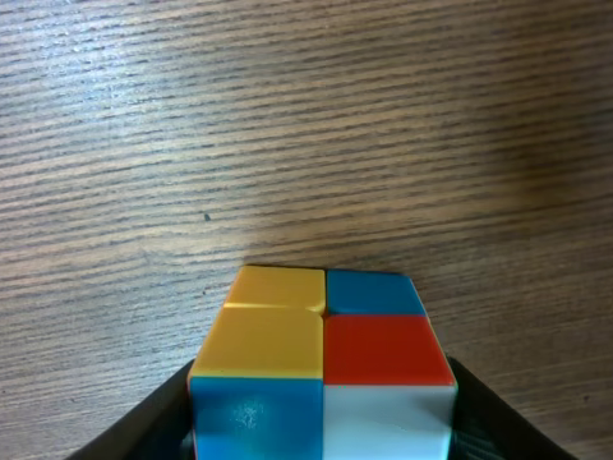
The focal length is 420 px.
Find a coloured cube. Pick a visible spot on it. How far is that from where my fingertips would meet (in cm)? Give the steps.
Where the fingertips would meet: pixel (321, 377), depth: about 9.5 cm
Coloured cube: pixel (367, 293), depth: about 11.0 cm
Forward = object depth - fingertip depth = 11.0 - 9.5 = 1.5 cm
Right of the fingertips: about 1.2 cm
Down from the fingertips: about -1.7 cm
Distance = sqrt(forward^2 + right^2 + down^2) = sqrt(1.5^2 + 1.2^2 + (-1.7)^2) = 2.6 cm
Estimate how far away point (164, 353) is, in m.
0.131
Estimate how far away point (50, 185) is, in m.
0.114
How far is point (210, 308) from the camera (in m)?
0.126
